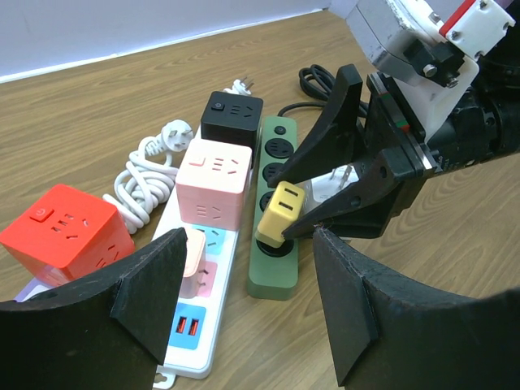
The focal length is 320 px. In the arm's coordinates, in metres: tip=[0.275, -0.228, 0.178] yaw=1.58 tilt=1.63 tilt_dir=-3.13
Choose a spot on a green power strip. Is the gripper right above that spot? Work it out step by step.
Green power strip: at (273, 267)
Where the gripper would land: (236, 348)
Offset right in the image ≈ 0.030 m
Offset up in the image ≈ 0.062 m
Image right, in the arm's axes = (cos(yaw), sin(yaw)) = (cos(1.58), sin(1.58)) = (-0.009, 1.000)
Image up, in the arm's axes = (-sin(yaw), cos(yaw)) = (-1.000, -0.009)
Move = offset right × image right + offset up × image up = 0.030 × (-0.009, 1.000) + 0.062 × (-1.000, -0.009) = (-0.062, 0.029) m
Goal = tip + move = (0.275, -0.228) + (-0.062, 0.029) = (0.213, -0.199) m
Distance to move = √((-0.062)² + 0.029²) = 0.068 m
Lined up (within 0.02 m)? 0.068 ≥ 0.02, so no
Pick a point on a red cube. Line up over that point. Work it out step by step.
Red cube: at (71, 233)
Where the gripper would land: (236, 348)
Offset right in the image ≈ -0.124 m
Offset up in the image ≈ 0.044 m
Image right, in the arm's axes = (cos(yaw), sin(yaw)) = (cos(1.58), sin(1.58)) = (-0.009, 1.000)
Image up, in the arm's axes = (-sin(yaw), cos(yaw)) = (-1.000, -0.009)
Move = offset right × image right + offset up × image up = -0.124 × (-0.009, 1.000) + 0.044 × (-1.000, -0.009) = (-0.043, -0.124) m
Goal = tip + move = (0.275, -0.228) + (-0.043, -0.124) = (0.232, -0.352) m
Distance to move = √((-0.043)² + (-0.124)²) = 0.131 m
Lined up already (within 0.02 m)? 0.131 ≥ 0.02, so no
